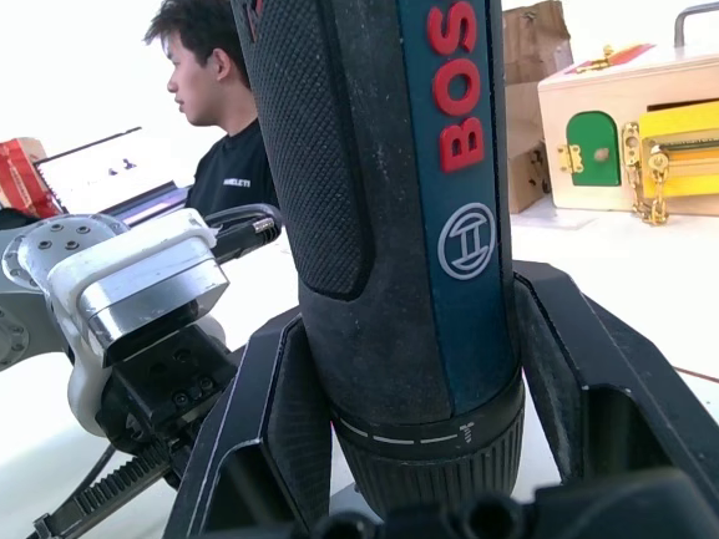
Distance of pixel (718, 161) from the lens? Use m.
Estimated at 0.407 metres.
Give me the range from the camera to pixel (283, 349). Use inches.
Its depth is about 3.1 inches.
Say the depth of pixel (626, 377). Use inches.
I'd say 2.3 inches.
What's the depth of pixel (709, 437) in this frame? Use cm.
Depth: 5.4 centimetres.
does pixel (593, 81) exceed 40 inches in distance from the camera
No.
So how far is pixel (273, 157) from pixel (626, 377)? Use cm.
Around 5.6 centimetres.
